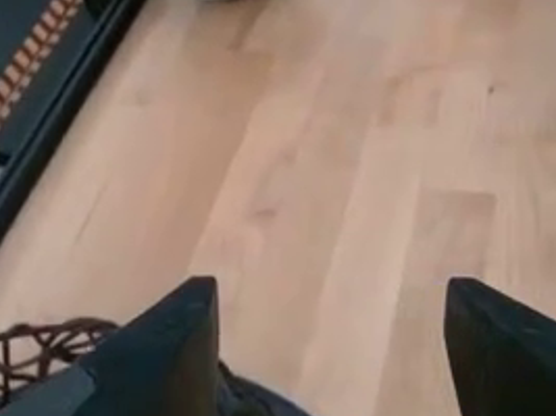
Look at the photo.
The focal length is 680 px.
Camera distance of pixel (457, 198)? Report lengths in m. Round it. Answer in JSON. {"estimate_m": 0.44}
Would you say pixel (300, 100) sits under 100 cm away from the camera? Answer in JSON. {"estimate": true}
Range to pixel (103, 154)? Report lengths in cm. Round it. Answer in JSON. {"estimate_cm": 54}
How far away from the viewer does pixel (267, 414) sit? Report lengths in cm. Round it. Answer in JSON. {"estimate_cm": 27}
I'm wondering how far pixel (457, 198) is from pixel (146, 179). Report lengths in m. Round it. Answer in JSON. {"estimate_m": 0.23}
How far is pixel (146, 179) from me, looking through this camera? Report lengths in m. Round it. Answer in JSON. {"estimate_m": 0.51}
